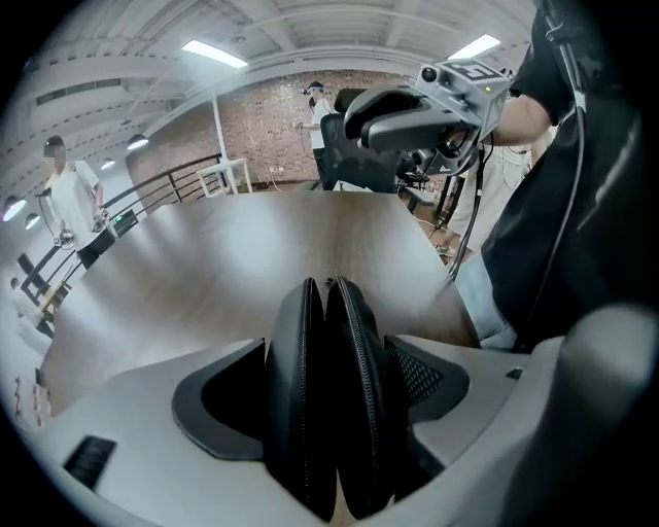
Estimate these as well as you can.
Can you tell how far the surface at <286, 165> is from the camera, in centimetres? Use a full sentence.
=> The camera sees the surface at <286, 165> at a depth of 322.3 cm.
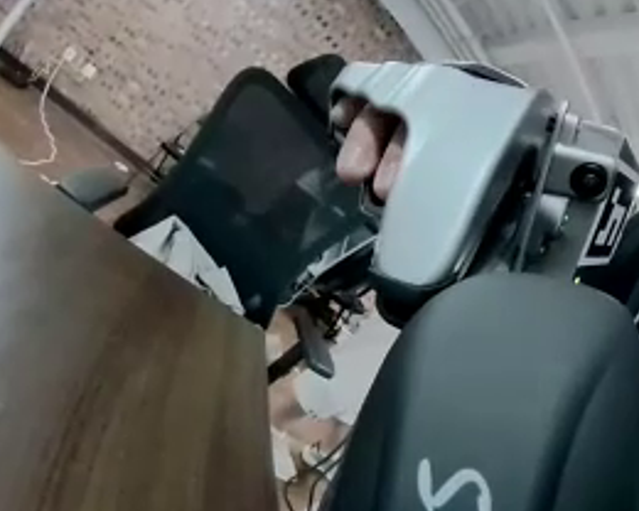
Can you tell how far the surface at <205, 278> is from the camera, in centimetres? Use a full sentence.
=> The camera sees the surface at <205, 278> at a depth of 99.1 cm.
